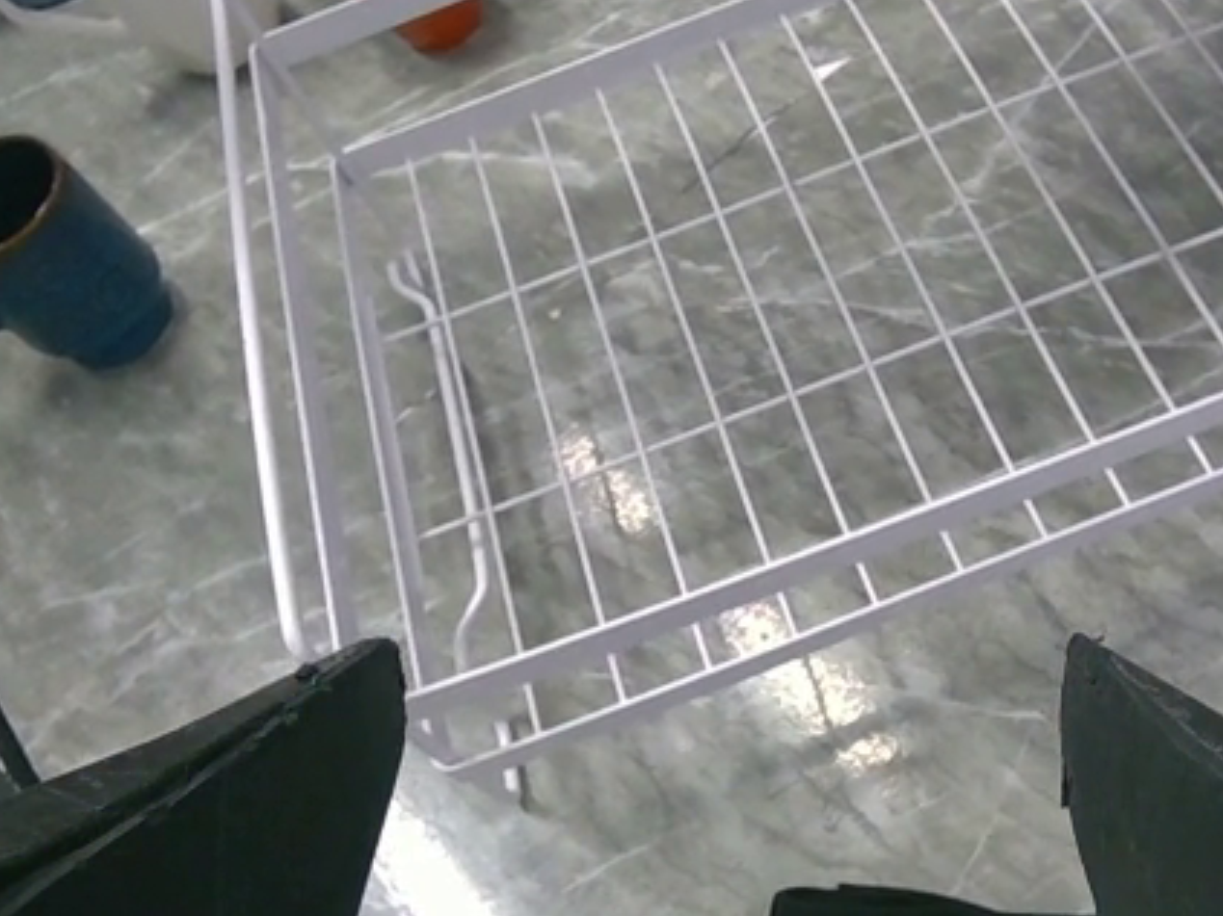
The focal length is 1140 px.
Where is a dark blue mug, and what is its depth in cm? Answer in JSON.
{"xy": [7, 223], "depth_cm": 45.3}
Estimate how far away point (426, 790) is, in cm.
37.7
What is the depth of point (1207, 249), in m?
0.42
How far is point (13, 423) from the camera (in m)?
0.48
